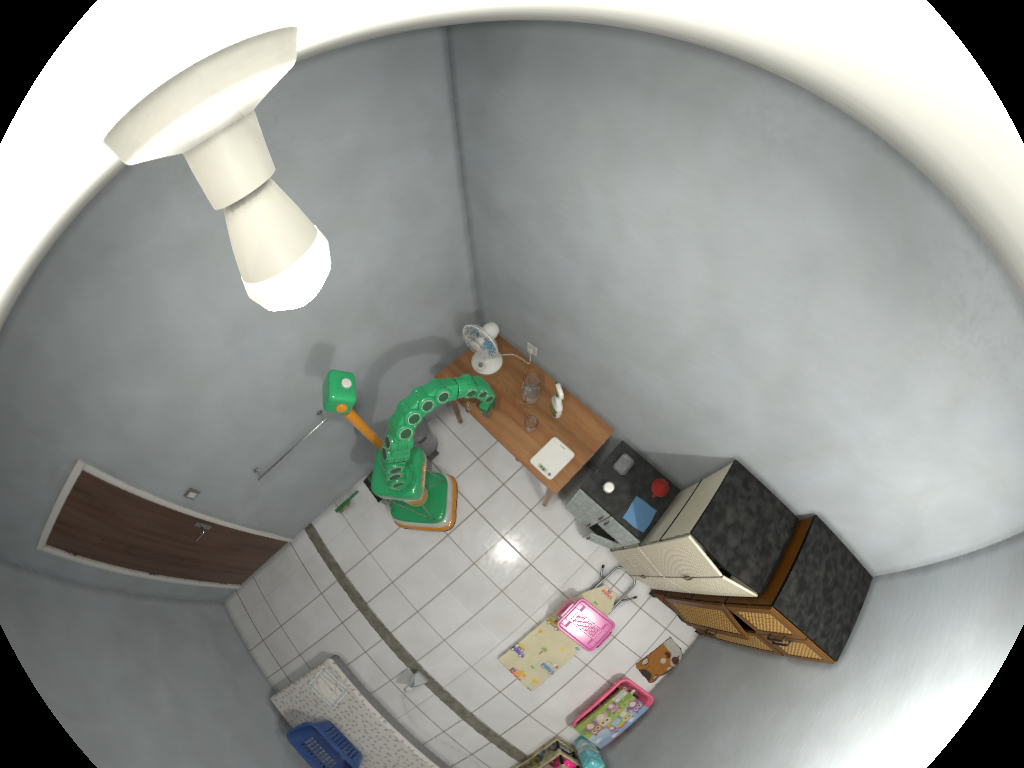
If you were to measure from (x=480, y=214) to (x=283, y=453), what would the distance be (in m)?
1.818

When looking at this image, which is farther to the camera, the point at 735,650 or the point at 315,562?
the point at 315,562

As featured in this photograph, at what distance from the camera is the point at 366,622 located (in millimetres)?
2038

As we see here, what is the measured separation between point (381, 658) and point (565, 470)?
208.2cm

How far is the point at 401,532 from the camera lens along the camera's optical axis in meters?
2.428

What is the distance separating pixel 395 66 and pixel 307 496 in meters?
2.717

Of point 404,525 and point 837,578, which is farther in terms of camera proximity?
point 404,525

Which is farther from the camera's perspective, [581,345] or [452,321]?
[452,321]

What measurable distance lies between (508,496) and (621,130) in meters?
2.457

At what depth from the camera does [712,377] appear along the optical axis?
1.175 m

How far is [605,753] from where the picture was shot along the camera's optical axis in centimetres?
130.3

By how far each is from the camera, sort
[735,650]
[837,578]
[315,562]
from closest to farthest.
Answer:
[837,578] < [735,650] < [315,562]

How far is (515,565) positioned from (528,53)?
2910 millimetres

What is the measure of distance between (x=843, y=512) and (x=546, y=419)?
1.729m

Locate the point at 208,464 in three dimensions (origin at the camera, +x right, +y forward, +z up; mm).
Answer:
(-1658, 1303, -440)

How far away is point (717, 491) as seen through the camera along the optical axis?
1239 mm

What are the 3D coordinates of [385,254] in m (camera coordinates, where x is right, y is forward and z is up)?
(-0.617, 1.504, 0.632)

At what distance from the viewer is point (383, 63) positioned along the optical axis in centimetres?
80.7

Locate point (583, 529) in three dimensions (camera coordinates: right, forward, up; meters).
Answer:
(0.552, 2.432, -1.124)

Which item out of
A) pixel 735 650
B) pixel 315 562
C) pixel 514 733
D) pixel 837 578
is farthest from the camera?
pixel 315 562

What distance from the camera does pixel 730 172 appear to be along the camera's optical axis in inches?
25.49

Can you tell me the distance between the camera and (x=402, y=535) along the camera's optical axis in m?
2.416

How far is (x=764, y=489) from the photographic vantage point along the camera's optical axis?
1219 millimetres
